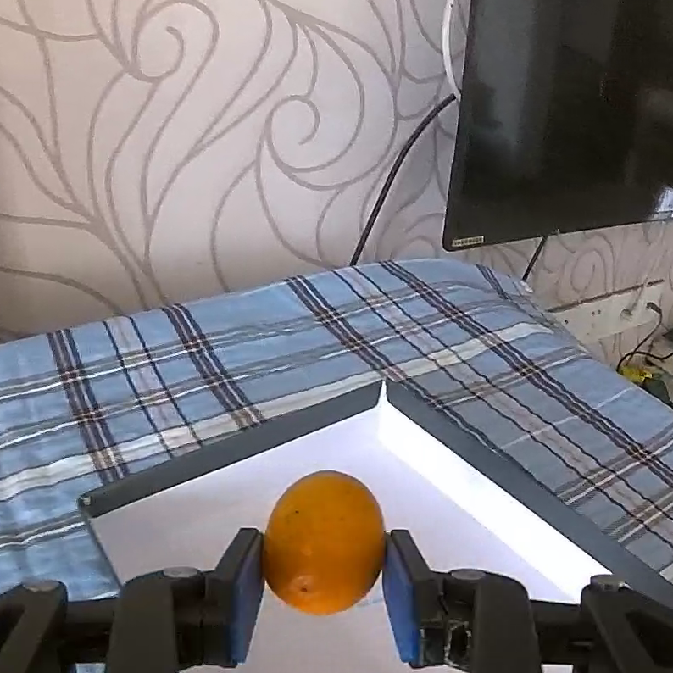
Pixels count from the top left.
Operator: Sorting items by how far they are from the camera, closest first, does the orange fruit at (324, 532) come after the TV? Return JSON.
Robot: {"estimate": "no"}
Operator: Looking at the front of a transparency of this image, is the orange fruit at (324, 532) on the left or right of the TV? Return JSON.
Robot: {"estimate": "left"}
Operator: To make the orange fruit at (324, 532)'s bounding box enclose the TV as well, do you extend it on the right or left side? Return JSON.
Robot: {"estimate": "right"}
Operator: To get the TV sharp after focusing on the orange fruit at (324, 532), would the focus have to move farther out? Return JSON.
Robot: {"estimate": "yes"}
